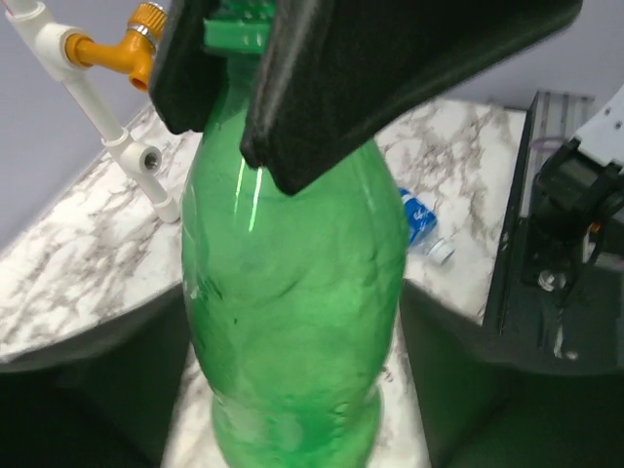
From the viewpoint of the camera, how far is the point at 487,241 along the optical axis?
53.5 cm

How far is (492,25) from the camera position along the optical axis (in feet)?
0.256

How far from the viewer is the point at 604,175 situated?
1.306ft

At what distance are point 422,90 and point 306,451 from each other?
105 millimetres

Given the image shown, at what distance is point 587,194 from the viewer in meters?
0.414

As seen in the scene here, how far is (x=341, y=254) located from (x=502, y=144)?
65.1cm

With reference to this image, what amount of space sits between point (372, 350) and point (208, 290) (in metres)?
0.046

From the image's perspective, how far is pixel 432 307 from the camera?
0.112 m

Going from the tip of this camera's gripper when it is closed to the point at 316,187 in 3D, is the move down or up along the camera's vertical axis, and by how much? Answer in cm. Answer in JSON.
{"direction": "up", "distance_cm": 3.0}

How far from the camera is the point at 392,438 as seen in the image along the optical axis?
16.11 inches

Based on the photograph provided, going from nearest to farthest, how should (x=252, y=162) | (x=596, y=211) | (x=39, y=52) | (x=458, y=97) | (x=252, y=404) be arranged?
(x=252, y=162), (x=252, y=404), (x=39, y=52), (x=596, y=211), (x=458, y=97)

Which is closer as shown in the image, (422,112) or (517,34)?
(517,34)

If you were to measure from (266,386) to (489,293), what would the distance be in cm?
46.0

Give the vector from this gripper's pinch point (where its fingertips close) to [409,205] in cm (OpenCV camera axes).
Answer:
(13.2, -6.4, 36.0)

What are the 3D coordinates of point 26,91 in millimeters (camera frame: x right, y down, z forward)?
(-451, -231, 591)

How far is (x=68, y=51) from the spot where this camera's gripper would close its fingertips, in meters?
0.353

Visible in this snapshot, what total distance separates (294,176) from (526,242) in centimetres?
54.3

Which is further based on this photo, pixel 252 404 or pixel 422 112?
pixel 422 112

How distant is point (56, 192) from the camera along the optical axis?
0.677 m

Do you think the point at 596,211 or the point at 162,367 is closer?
the point at 162,367

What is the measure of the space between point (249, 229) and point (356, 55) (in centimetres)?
4.0

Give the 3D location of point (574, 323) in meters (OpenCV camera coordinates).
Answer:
(0.313, 0.102, 0.456)

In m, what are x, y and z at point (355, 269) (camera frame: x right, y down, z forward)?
(0.009, 0.007, 0.090)

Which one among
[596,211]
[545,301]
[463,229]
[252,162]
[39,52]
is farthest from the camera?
[463,229]

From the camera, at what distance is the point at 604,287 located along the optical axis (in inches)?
18.82

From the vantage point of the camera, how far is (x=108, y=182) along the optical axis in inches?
26.70

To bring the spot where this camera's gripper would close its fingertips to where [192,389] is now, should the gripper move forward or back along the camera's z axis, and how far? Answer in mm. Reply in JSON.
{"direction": "forward", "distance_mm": 309}
